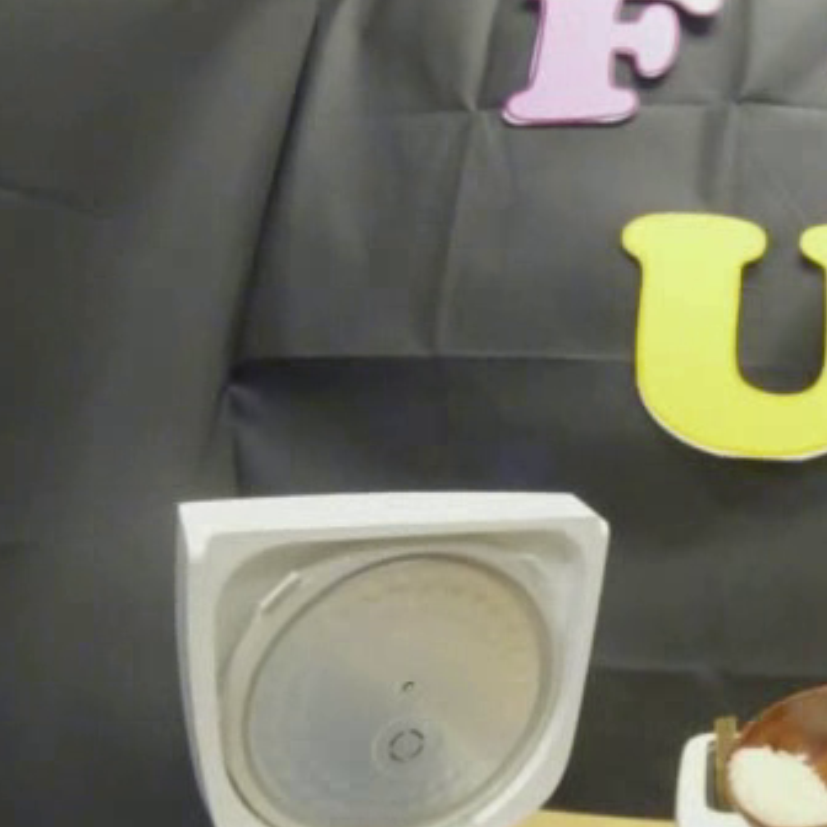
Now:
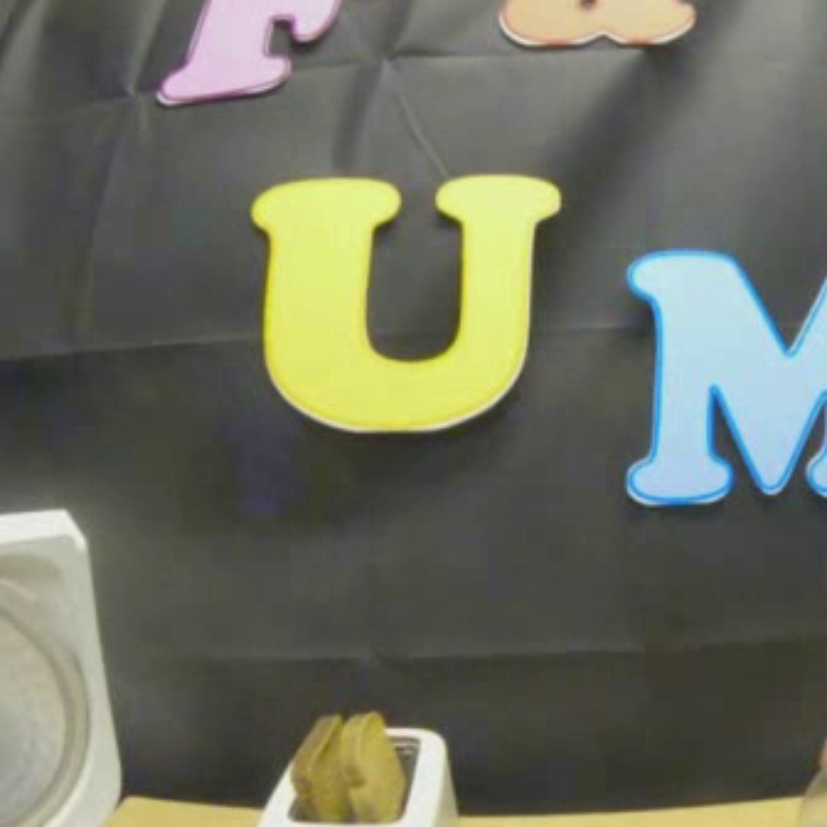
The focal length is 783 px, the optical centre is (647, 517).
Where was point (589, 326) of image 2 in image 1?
out of view
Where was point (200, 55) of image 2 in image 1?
[544, 79]
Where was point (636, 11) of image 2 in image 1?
out of view
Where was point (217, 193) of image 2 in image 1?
[578, 215]
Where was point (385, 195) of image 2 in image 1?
[752, 235]
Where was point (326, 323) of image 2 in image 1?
[698, 351]
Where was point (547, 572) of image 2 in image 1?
out of view
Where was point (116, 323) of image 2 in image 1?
[470, 331]
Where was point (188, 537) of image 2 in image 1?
hidden
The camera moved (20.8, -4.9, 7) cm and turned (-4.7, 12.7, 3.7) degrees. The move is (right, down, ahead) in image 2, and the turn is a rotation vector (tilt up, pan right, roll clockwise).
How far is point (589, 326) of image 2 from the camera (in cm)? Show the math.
Same point in image 1: out of view, so can't triangulate
Depth by eye ~ 87.4 cm
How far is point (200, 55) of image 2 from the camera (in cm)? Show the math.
Same point in image 1: (544, 79)
Lens distortion: too large to triangulate
Depth by eye ~ 75.4 cm
